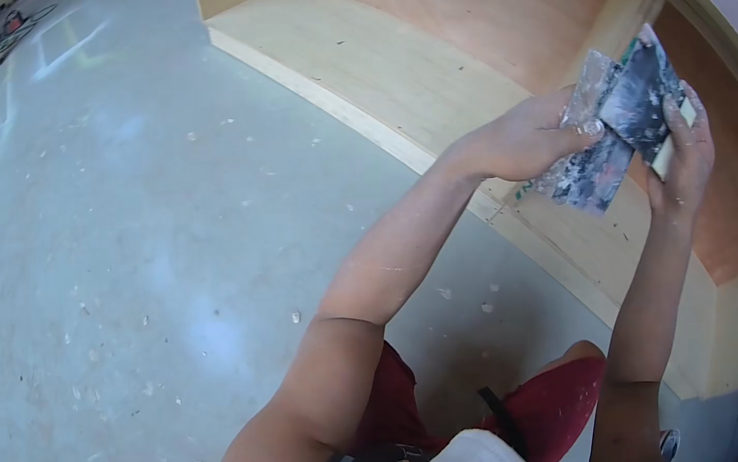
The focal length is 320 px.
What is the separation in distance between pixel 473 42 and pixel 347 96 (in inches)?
23.59

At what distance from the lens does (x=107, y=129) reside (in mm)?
827

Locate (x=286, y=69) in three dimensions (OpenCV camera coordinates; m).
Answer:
(-0.284, -0.564, 0.989)

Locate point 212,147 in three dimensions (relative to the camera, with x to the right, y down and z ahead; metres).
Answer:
(-0.478, -0.250, 0.865)

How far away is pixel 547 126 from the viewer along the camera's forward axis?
20.4 cm

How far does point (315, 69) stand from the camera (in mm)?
958

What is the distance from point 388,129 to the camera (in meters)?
0.88

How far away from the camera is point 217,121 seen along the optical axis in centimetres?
93.1

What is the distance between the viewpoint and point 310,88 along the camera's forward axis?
0.97 metres

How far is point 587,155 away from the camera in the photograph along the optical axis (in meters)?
0.23

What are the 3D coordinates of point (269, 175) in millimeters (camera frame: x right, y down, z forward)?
(-264, -146, 807)

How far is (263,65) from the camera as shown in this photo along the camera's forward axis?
3.370 ft

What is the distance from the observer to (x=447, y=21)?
1043 mm

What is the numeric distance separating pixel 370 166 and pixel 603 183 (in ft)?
2.10
